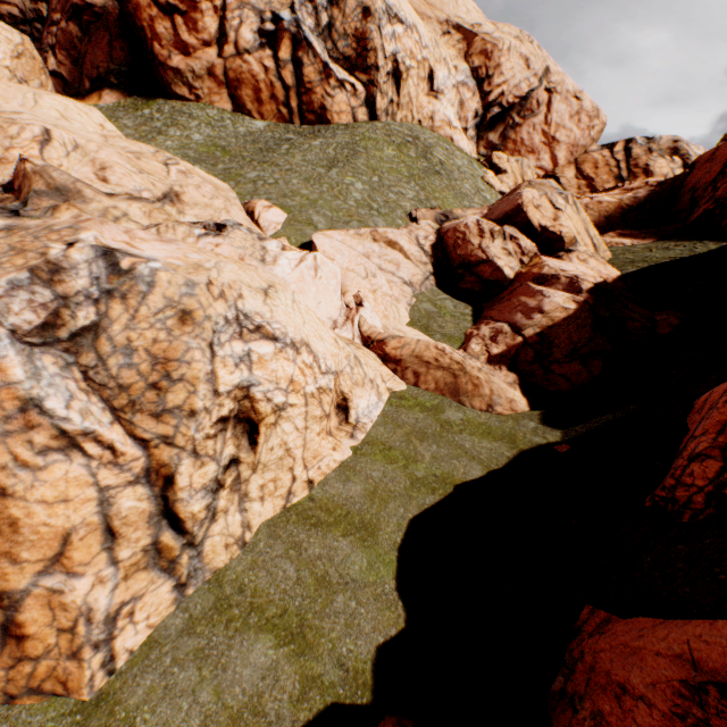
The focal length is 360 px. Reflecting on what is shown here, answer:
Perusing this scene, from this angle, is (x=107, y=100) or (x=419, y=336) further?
(x=107, y=100)

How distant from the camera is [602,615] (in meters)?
8.12

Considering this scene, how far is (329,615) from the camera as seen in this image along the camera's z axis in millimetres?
9016

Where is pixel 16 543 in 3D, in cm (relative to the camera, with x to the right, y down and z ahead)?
(-682, 354, 715)

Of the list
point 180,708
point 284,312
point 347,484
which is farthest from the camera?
point 347,484

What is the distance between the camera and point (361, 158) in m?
34.8

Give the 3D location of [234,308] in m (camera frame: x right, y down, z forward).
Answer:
(-3.38, -1.44, 9.52)

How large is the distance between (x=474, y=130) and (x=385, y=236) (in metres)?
45.1

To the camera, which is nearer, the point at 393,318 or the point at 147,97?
the point at 393,318

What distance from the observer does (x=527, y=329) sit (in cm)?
1828

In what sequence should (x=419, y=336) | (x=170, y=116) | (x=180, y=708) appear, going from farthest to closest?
(x=170, y=116), (x=419, y=336), (x=180, y=708)

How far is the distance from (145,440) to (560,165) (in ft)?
244

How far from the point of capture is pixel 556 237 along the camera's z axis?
80.5ft

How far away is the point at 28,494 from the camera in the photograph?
7.16 m

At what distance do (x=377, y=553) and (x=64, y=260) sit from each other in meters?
10.7

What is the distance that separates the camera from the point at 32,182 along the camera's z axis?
51.1 feet

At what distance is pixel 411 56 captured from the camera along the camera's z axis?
43031mm

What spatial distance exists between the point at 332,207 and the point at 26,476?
24857 millimetres

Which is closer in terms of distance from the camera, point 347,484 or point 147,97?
point 347,484

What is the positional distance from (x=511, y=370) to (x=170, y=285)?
14.8 meters

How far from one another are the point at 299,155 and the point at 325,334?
91.5 feet

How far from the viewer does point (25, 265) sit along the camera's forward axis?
25.9 feet

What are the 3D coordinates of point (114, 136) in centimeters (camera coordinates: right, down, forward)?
(-1606, -1459, 2341)
